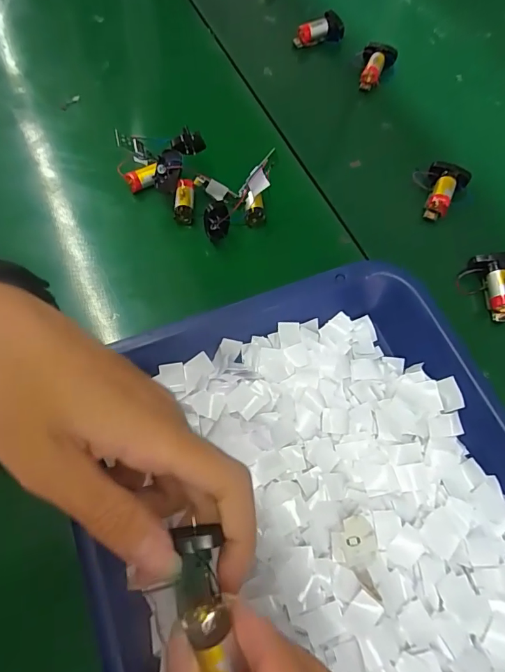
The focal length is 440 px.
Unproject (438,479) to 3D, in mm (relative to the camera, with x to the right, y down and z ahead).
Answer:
(111, 85, 269)

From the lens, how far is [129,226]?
0.383 metres

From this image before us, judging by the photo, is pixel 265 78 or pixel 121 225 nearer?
pixel 121 225

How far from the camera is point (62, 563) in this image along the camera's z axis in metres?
0.389

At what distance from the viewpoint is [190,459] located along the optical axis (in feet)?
0.559

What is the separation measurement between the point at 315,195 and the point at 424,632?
32.8 centimetres

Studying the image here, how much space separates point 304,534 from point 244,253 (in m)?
0.262

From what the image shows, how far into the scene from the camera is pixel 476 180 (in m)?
0.391

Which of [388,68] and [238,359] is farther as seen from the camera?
[388,68]

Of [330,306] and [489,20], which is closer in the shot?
[330,306]

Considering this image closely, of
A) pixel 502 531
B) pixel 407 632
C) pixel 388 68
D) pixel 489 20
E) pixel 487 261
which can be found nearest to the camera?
pixel 407 632

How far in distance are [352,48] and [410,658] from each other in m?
0.507

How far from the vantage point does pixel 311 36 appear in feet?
1.457

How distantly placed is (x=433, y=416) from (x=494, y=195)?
0.224m

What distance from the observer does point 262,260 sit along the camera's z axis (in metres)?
0.426

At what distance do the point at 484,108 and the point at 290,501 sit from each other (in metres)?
0.411

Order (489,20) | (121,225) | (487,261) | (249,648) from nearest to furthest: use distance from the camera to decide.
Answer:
(249,648) → (487,261) → (121,225) → (489,20)

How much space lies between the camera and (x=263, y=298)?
0.947 feet

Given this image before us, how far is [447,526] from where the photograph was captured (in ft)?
0.843

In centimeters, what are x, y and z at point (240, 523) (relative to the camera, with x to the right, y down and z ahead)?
(-0.5, 7.4, 17.7)

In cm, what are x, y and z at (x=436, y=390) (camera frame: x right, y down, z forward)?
(11.8, 3.4, 28.7)

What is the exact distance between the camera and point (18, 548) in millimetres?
382

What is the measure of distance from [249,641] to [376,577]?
11.9cm
